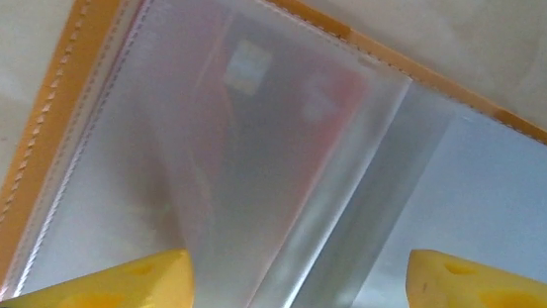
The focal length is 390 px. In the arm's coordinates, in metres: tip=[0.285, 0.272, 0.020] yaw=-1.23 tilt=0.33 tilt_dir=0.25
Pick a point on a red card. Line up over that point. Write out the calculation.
Red card: pixel (280, 130)
Spot straight below the gripper: (301, 266)
Error right in the image ≈ -0.005 m
Error up in the image ≈ 0.034 m
Image right, in the arm's axes = (cos(yaw), sin(yaw)) = (cos(-1.23), sin(-1.23)) = (0.334, -0.942)
Image up, in the arm's axes = (-sin(yaw), cos(yaw)) = (0.942, 0.334)
Move = error right · image right + error up · image up = -0.005 · (0.334, -0.942) + 0.034 · (0.942, 0.334) = (0.030, 0.016) m
Target = tip + move = (0.285, 0.272) + (0.030, 0.016) = (0.315, 0.288) m
Distance to move = √(0.030² + 0.016²) = 0.034 m
Already lined up (within 0.02 m)? 0.034 ≥ 0.02, so no
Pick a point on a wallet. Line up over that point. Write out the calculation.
Wallet: pixel (72, 79)
Spot straight below the gripper: (301, 266)
Error right in the image ≈ -0.054 m
Error up in the image ≈ 0.045 m
Image right, in the arm's axes = (cos(yaw), sin(yaw)) = (cos(-1.23), sin(-1.23)) = (0.334, -0.942)
Image up, in the arm's axes = (-sin(yaw), cos(yaw)) = (0.942, 0.334)
Move = error right · image right + error up · image up = -0.054 · (0.334, -0.942) + 0.045 · (0.942, 0.334) = (0.024, 0.066) m
Target = tip + move = (0.285, 0.272) + (0.024, 0.066) = (0.309, 0.338) m
Distance to move = √(0.024² + 0.066²) = 0.070 m
Already lined up (within 0.02 m)? 0.070 ≥ 0.02, so no
